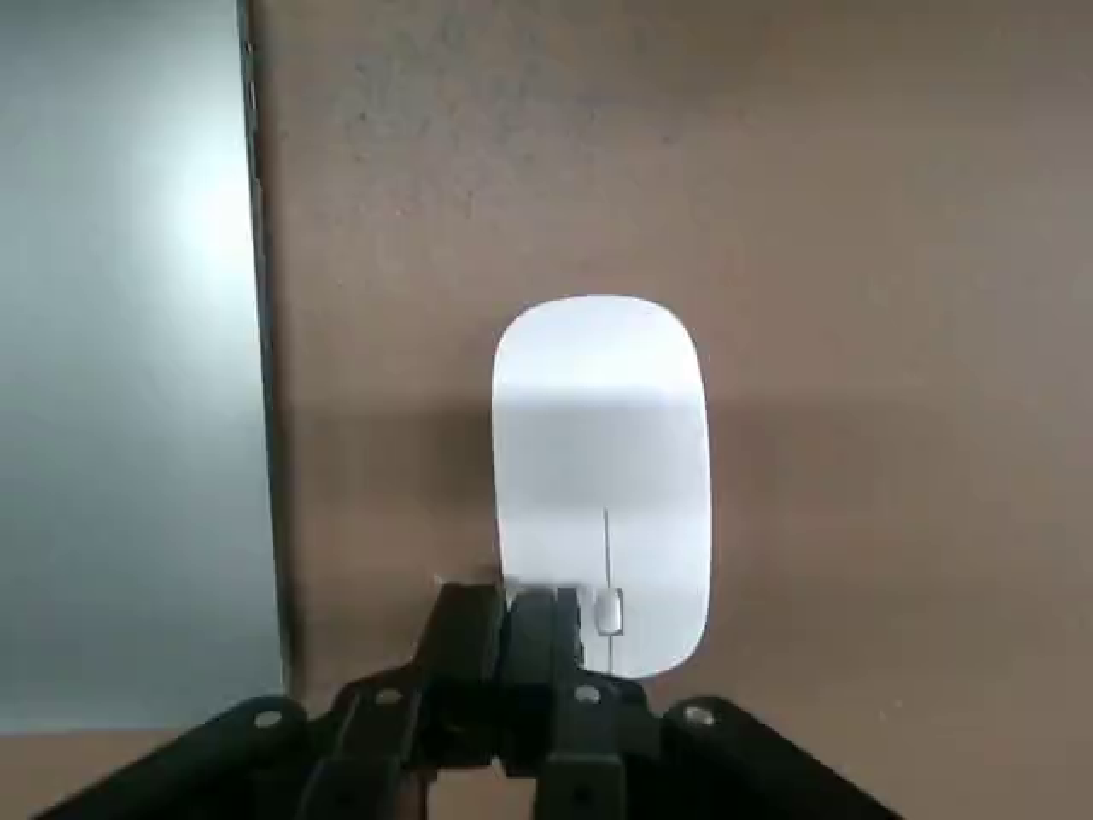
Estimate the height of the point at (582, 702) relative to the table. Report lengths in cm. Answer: approx. 9.9 centimeters
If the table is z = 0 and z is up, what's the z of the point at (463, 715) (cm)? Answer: approx. 8.8 centimeters
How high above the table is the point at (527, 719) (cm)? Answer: approx. 8.8 centimeters
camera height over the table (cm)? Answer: approx. 19.1 centimeters
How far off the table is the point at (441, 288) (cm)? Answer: approx. 0.0 centimeters
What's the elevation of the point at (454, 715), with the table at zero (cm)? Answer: approx. 8.8 centimeters
